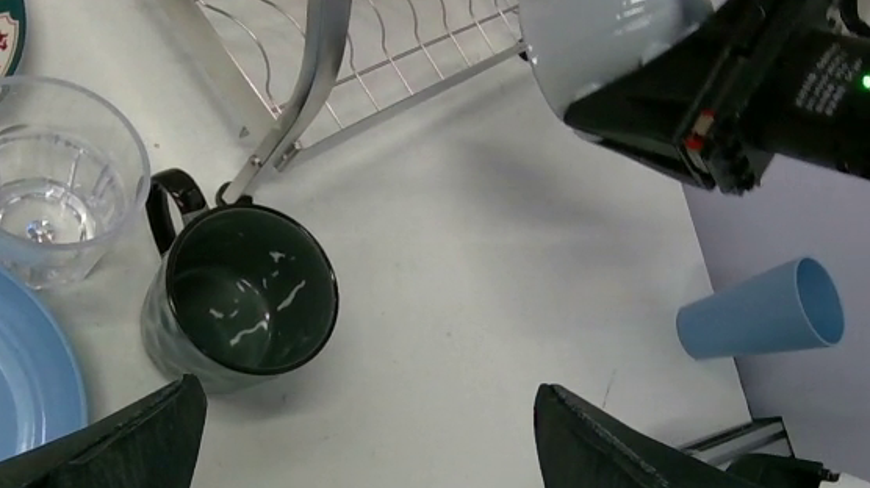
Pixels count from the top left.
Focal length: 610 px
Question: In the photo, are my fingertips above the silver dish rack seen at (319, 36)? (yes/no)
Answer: no

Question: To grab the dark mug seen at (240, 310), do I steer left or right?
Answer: left

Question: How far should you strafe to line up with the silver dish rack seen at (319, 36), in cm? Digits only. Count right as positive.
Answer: -2.9

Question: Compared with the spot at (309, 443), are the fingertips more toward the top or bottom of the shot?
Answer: top

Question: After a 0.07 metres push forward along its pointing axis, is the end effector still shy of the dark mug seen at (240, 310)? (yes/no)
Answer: yes

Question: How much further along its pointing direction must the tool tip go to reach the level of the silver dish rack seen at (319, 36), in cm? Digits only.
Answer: 18.9

